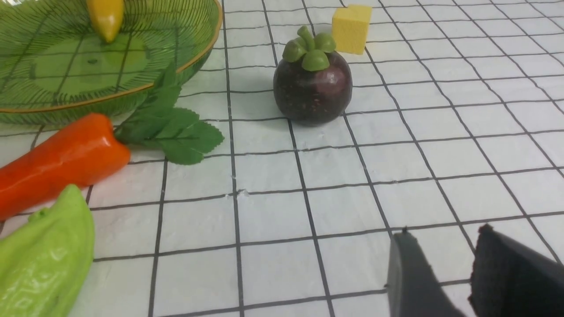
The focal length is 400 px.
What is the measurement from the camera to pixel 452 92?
35.2 cm

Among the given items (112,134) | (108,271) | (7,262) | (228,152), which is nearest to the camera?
(7,262)

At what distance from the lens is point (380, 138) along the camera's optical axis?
0.309m

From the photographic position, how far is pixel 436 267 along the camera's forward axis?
0.232m

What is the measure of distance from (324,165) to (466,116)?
0.133m

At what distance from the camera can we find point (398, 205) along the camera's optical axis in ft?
0.864

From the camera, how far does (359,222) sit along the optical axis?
25.3cm

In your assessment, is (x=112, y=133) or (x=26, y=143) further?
(x=26, y=143)

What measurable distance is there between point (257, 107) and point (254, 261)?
0.146 m

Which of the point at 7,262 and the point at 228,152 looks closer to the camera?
the point at 7,262

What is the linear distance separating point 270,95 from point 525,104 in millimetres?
217

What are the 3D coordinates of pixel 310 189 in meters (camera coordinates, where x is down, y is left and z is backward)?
(0.016, -0.014, -0.272)

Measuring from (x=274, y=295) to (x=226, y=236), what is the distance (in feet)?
0.159

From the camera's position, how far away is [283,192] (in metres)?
0.269

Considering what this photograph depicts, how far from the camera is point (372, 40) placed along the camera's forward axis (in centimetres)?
41.4

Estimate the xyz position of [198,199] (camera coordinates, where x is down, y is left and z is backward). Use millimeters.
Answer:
(22, 61, -264)

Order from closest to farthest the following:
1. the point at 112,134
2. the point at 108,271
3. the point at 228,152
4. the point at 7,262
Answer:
the point at 7,262 < the point at 108,271 < the point at 112,134 < the point at 228,152

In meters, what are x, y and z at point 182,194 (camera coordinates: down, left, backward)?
(0.019, 0.072, -0.267)

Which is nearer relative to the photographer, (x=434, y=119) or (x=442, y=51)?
(x=434, y=119)

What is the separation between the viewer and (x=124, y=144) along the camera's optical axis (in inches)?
10.65

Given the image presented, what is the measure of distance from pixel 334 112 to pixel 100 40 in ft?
0.858

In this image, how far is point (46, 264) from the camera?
7.14 inches

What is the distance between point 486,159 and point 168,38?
316mm
